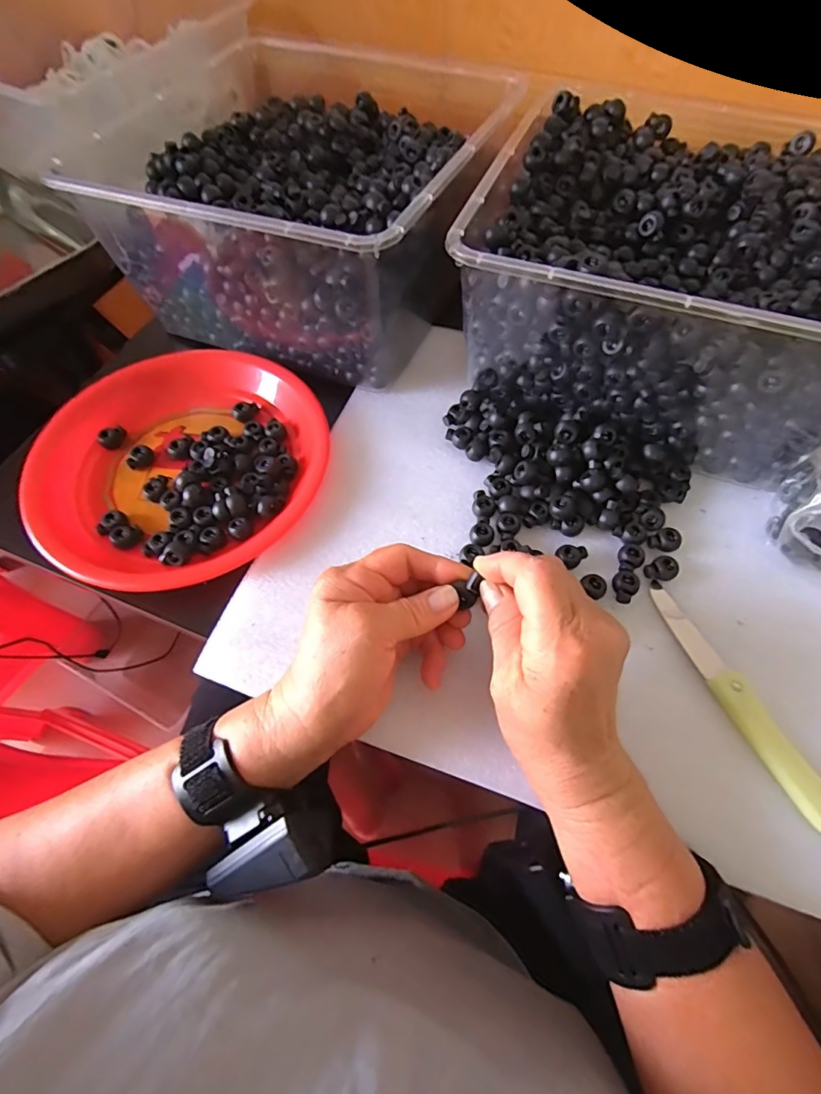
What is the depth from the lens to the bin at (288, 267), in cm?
44.7
